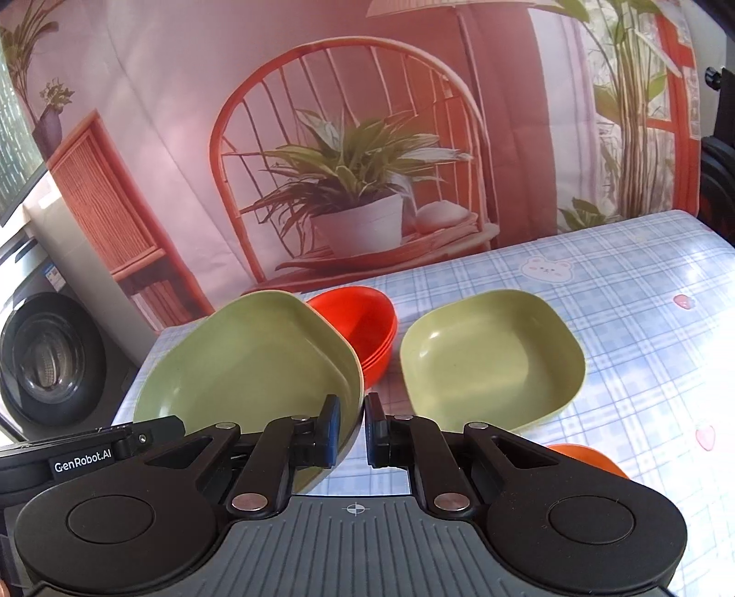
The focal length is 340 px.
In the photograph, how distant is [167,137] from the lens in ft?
1.40

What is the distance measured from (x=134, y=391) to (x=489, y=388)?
0.50 metres

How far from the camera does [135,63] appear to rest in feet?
1.09

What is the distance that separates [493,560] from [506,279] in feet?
1.25

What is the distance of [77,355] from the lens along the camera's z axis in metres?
1.04

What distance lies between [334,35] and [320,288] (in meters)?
0.42

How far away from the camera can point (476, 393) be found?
10.94 inches

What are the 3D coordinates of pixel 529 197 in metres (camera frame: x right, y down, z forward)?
(0.296, -0.206, 0.493)

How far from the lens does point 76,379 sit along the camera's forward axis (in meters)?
0.99

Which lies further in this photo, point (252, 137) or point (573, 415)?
point (252, 137)

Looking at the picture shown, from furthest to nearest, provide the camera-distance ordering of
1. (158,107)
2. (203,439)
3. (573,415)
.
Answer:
1. (158,107)
2. (573,415)
3. (203,439)

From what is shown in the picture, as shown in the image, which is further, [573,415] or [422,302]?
[422,302]

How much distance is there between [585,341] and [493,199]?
0.32 metres

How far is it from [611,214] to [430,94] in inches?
15.85

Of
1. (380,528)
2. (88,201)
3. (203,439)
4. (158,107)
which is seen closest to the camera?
(380,528)

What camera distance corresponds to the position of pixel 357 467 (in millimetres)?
267

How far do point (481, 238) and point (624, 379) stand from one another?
37.5cm

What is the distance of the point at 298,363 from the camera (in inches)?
7.42

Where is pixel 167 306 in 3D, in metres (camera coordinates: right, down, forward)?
(-0.380, -0.028, 0.640)

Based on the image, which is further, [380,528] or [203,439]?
[203,439]

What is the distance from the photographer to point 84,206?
0.49 meters

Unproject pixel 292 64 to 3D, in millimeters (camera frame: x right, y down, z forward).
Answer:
(-79, -344, 362)

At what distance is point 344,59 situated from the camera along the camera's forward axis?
0.36m
